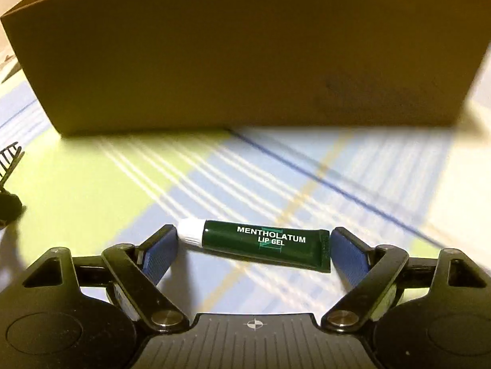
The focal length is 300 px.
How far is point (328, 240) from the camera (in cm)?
13.7
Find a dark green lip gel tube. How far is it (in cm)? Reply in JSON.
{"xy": [305, 248], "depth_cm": 13.7}
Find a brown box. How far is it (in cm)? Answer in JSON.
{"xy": [234, 24], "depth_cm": 15.2}
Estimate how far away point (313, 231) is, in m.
0.139
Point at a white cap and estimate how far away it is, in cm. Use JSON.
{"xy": [189, 228], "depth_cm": 14.2}
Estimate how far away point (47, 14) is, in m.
0.135
